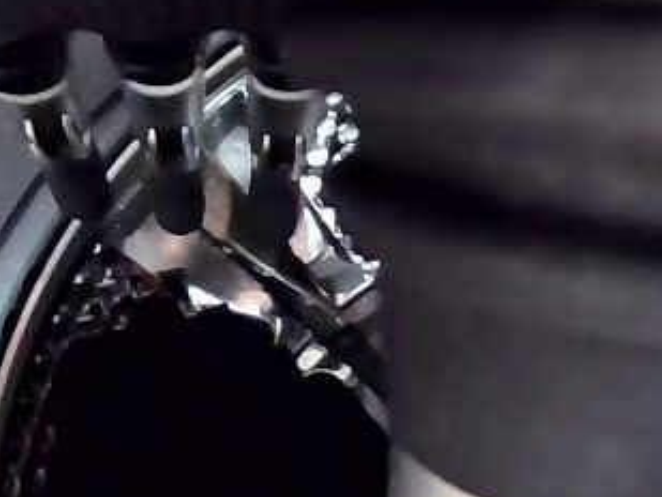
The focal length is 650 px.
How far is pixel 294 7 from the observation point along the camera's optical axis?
0.054 meters

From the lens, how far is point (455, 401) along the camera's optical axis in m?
0.058

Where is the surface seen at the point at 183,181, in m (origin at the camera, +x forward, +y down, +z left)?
(0.152, -0.016, 0.035)

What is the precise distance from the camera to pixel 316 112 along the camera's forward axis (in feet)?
0.415

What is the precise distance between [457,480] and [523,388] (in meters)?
0.014

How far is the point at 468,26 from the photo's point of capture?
5.0 centimetres

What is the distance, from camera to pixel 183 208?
16.1cm

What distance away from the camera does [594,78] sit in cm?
5.2

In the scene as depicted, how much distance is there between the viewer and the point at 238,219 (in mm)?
162

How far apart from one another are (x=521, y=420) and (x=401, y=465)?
0.050 feet

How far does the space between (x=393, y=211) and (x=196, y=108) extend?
93mm

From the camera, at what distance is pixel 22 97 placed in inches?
4.52

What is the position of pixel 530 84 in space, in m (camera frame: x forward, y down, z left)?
(0.050, -0.011, -0.014)

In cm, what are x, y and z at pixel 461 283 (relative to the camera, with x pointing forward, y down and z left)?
(5.1, 0.3, -1.0)

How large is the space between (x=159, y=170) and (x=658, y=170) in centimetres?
11.7

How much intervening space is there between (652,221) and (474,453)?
2.4cm

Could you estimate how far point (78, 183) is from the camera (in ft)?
0.518
